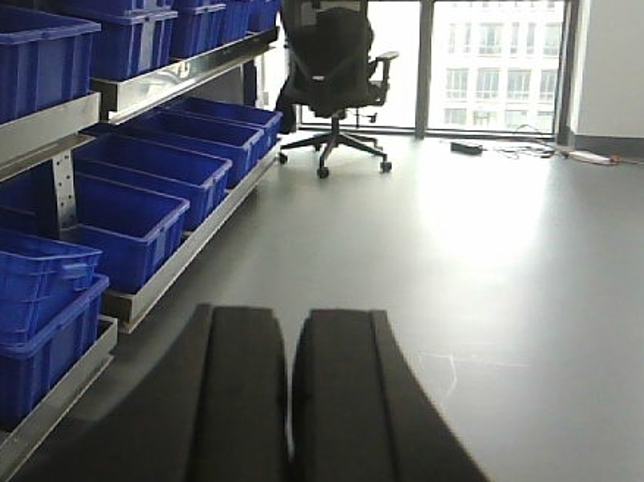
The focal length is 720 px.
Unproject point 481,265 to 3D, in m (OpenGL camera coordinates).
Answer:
(0.529, -0.081, -2.505)

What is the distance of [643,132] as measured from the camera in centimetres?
365.7

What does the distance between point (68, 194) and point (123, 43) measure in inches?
14.77

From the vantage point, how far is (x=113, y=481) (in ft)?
0.251

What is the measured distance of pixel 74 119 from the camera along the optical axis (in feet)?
4.743

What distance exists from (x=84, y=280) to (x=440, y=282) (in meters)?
1.231

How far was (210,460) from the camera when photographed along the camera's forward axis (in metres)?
0.087

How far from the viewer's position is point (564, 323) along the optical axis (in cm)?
213.6

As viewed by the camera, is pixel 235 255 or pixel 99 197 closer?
pixel 99 197

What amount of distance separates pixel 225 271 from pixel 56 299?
102.3cm

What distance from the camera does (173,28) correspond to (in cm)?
201.6

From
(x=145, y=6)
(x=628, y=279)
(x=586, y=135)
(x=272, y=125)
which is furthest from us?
(x=586, y=135)

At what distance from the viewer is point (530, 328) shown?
210.4cm

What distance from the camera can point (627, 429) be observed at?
168.3cm

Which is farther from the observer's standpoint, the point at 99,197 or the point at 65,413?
the point at 99,197

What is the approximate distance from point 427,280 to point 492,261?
286mm

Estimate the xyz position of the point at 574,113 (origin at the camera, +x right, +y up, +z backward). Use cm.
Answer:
(125.6, 64.4, -375.7)

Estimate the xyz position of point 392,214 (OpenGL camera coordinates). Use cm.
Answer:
(27.9, 10.7, -296.3)

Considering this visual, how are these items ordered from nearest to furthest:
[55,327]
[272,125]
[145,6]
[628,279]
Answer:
1. [55,327]
2. [145,6]
3. [628,279]
4. [272,125]

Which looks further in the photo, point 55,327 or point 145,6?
point 145,6

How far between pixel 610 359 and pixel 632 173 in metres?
1.835

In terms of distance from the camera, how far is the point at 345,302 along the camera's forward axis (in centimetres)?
223.5
